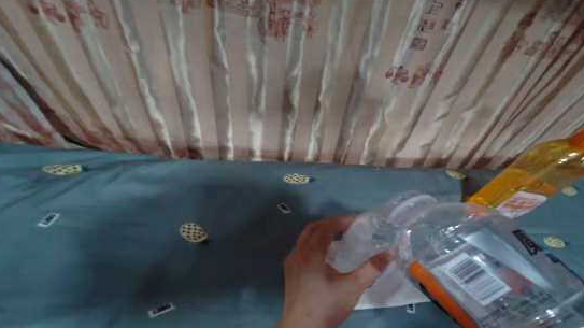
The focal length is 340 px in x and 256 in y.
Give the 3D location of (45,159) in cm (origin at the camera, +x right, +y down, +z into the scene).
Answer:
(-31.4, -0.2, 50.9)

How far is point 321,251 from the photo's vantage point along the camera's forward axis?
11.00 inches

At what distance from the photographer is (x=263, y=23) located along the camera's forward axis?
2.017ft

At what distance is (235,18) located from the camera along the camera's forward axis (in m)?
0.611

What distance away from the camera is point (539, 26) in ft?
1.987

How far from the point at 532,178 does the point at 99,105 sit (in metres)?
0.807

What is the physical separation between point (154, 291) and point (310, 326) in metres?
0.215

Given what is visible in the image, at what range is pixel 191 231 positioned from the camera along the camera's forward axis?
44.8 centimetres

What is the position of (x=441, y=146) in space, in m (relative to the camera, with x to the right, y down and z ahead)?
(0.369, -0.058, 0.810)

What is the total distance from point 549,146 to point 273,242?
1.330ft

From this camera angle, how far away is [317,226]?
30.6 centimetres

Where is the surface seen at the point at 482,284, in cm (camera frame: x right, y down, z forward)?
(10.2, 8.5, 16.1)

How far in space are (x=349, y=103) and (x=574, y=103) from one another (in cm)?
60.1

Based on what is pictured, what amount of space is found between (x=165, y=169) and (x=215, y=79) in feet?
0.925

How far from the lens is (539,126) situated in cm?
87.6

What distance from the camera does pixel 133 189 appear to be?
19.31 inches

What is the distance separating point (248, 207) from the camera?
49.1 centimetres

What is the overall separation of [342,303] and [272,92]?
57.9 centimetres
